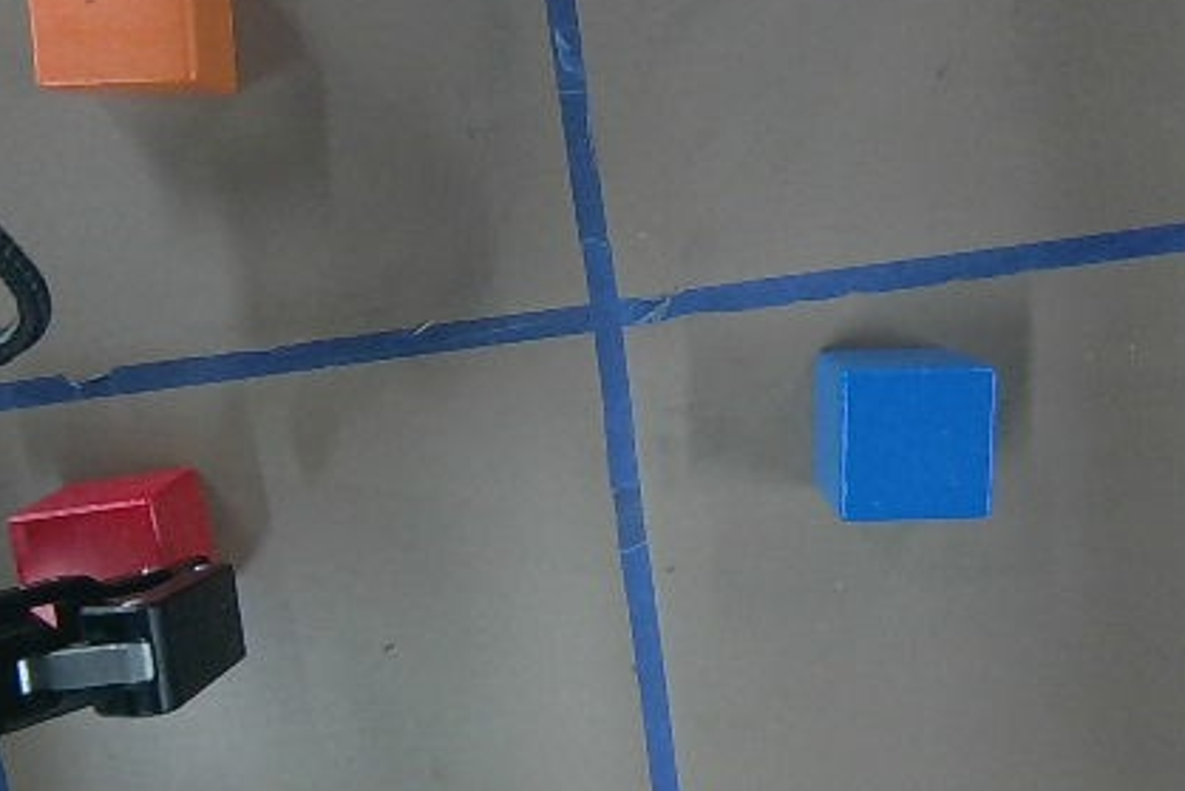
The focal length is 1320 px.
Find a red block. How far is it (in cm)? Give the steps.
Pixel: (145, 523)
Opposite edges: (14, 542), (207, 513)
Span in pixels = sqrt((207 - 14)**2 + (542 - 513)**2) = 195 px
Actual span ~ 6.3 cm
Depth = focal length * actual span / span in pixels = 1320 * 6.3 / 195 = 42.6 cm
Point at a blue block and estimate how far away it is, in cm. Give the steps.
Pixel: (902, 412)
Opposite edges: (817, 435), (993, 435)
Span in pixels = 993 - 817 = 176 px
Actual span ~ 5.6 cm
Depth = focal length * actual span / span in pixels = 1320 * 5.6 / 176 = 42.0 cm
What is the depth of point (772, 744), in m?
0.486
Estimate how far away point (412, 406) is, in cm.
46.5
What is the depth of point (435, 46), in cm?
44.4
